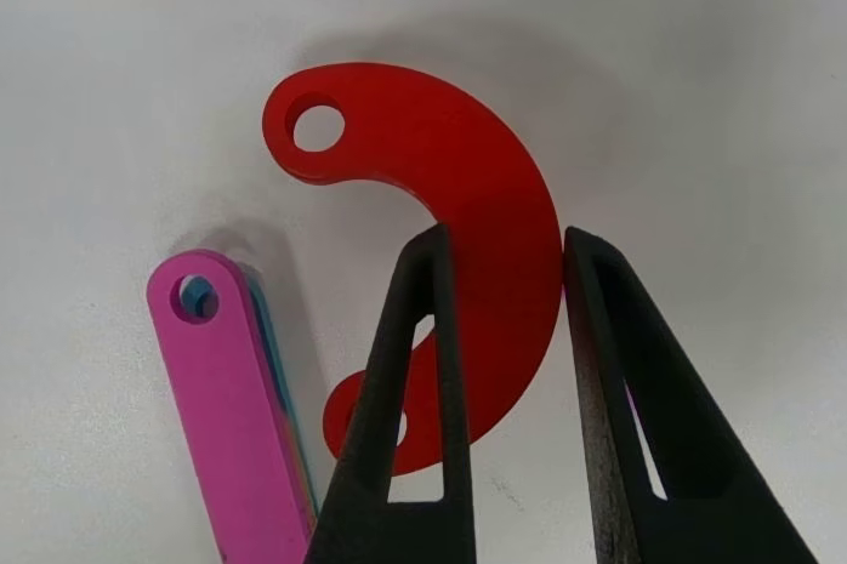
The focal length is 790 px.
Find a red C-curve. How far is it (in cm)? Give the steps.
Position in the image: (427, 142)
Edges: (338, 64), (542, 358)
Size in pixels = sqrt((542 - 338)^2 + (358 - 64)^2) = 358 px
Real size: about 6.0 cm
Distance from the camera = focal length * real size / size in pixels = 790 * 6.0 / 358 = 13.2 cm
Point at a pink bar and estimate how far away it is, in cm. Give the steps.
Position in the image: (211, 348)
Edges: (201, 489), (299, 461)
Size in pixels = sqrt((299 - 201)^2 + (489 - 461)^2) = 102 px
Real size: about 2.1 cm
Distance from the camera = focal length * real size / size in pixels = 790 * 2.1 / 102 = 16.3 cm
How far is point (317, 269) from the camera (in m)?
0.158
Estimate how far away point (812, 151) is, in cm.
14.2
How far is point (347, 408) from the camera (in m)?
0.154
